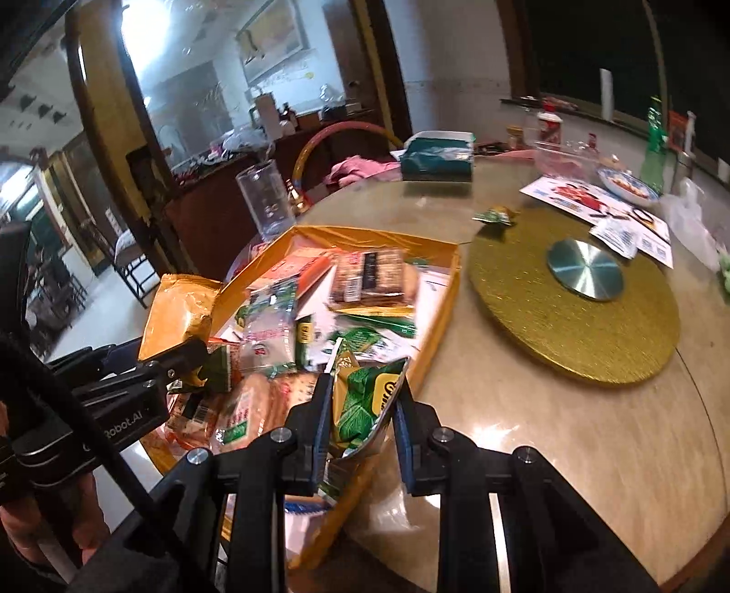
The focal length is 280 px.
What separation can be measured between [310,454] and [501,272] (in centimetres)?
29.5

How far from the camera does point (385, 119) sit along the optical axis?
141.9 centimetres

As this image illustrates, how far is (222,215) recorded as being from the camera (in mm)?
1095

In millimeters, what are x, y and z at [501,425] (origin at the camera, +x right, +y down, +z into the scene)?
(116, 98, 199)

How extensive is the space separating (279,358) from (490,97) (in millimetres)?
1776

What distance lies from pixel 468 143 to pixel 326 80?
4.243 ft

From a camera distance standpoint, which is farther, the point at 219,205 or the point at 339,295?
the point at 219,205

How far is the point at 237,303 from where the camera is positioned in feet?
0.985

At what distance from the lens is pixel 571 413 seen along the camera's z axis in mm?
184

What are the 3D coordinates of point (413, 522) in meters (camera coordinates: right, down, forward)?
(0.038, 0.158, 0.160)

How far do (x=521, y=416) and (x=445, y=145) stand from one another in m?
0.459

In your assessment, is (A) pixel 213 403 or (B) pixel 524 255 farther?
(B) pixel 524 255

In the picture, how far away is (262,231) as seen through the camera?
0.496 metres

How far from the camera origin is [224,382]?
0.214 m

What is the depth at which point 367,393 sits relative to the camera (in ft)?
0.349

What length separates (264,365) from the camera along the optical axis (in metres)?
0.213

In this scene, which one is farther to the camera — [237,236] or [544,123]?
[237,236]

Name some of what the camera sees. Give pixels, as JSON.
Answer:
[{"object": "round table", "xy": [593, 434]}]
